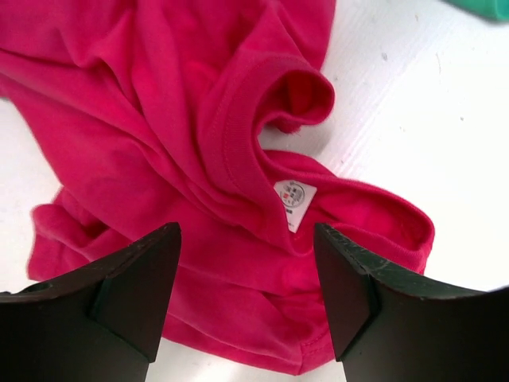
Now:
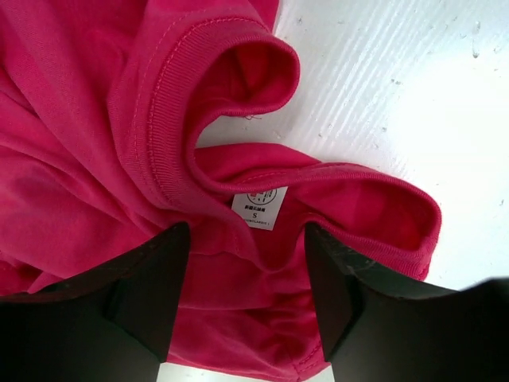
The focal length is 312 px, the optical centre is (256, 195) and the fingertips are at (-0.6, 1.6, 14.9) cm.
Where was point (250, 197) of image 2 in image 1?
[284, 196]
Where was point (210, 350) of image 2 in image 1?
[228, 325]
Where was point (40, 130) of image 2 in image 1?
[139, 119]
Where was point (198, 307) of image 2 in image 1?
[227, 280]
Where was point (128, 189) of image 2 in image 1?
[197, 169]
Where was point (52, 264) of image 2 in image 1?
[119, 223]
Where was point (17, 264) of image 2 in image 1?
[87, 221]
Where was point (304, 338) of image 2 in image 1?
[311, 323]
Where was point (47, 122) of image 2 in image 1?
[147, 112]
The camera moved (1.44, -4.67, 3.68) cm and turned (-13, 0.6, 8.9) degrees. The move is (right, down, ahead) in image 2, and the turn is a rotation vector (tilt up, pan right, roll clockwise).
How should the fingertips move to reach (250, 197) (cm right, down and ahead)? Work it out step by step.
In image 1: (284, 196)
Lens distortion: small
With the camera's turn undone = (284, 196) rotated by (13, -0.6, -8.9) degrees = (276, 120)
Parallax in y = 120 - 197 = -77 px
Pixels from centre = 120 - 195 = -75 px
Depth = (focal length * move down - pixels from centre * move ahead) / parallax = (312 * (-4.67) - (-75) * 3.68) / (-77) = (-1457.04 - (-276)) / (-77) = -1181.04 / (-77) = 15.3 cm
Right of the camera = (x - centre x) * depth / focal length = (250 - 256) * 15.3 / 312 = -0.3 cm
Down from the camera = (y - centre y) * depth / focal length = (197 - 195) * 15.3 / 312 = 0.1 cm
From the fingertips = (right, down, depth) - fingertips = (-0.3, 0.1, 15.3) - (-0.6, 1.6, 14.9) = (0.3, -1.5, 0.4) cm
Between the fingers? maybe
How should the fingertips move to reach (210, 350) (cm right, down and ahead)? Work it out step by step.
In image 1: (228, 325)
Lens distortion: small
With the camera's turn undone = (228, 325) rotated by (13, -0.6, -8.9) degrees = (240, 251)
Parallax in y = 251 - 350 = -99 px
Pixels from centre = 251 - 195 = 56 px
Depth = (focal length * move down - pixels from centre * move ahead) / parallax = (312 * (-4.67) - 56 * 3.68) / (-99) = (-1457.04 - 206.08) / (-99) = -1663.12 / (-99) = 16.8 cm
Right of the camera = (x - centre x) * depth / focal length = (210 - 256) * 16.8 / 312 = -2.5 cm
Down from the camera = (y - centre y) * depth / focal length = (350 - 195) * 16.8 / 312 = 8.3 cm
From the fingertips = (right, down, depth) - fingertips = (-2.5, 8.3, 16.8) - (-0.6, 1.6, 14.9) = (-1.9, 6.7, 1.9) cm
Between the fingers? no
